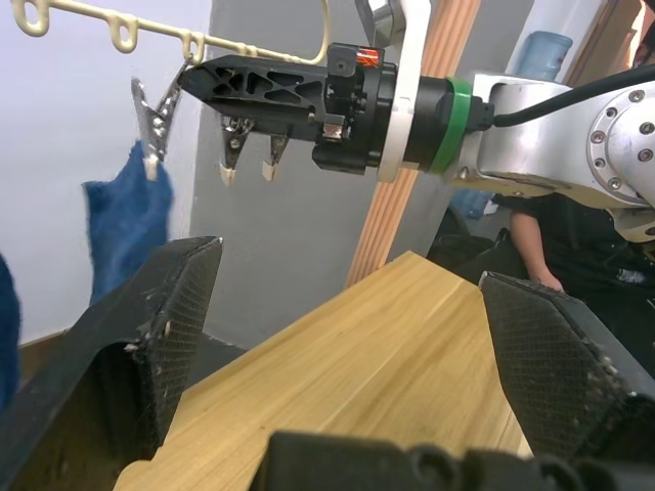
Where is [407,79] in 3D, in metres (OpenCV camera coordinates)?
(0.041, -0.079, 0.189)

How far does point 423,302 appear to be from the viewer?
528 millimetres

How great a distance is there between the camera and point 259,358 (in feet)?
1.364

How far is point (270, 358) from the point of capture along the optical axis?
41.9cm

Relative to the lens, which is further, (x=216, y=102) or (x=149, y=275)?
(x=216, y=102)

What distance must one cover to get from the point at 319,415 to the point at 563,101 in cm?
30.9

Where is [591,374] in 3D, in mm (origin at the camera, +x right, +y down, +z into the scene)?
(46, 22, 67)

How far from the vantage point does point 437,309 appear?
517 millimetres

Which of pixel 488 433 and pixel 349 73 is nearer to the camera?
pixel 349 73

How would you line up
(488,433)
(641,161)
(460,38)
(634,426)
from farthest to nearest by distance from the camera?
(460,38), (488,433), (641,161), (634,426)

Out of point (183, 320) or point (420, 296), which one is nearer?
point (183, 320)

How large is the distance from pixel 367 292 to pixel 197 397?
267 mm

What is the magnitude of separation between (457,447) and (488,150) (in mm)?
272

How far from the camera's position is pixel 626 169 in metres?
0.179

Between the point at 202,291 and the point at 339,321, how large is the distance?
419 mm

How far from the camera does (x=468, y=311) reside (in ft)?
1.709

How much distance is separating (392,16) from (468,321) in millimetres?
389

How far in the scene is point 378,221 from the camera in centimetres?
59.5

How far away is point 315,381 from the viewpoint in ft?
1.316

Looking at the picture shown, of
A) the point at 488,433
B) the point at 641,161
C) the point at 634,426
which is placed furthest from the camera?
the point at 488,433

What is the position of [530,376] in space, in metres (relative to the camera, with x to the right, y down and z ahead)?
(0.044, 0.028, 0.083)

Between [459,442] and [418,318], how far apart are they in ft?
0.550

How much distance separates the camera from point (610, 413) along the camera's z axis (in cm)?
6.3
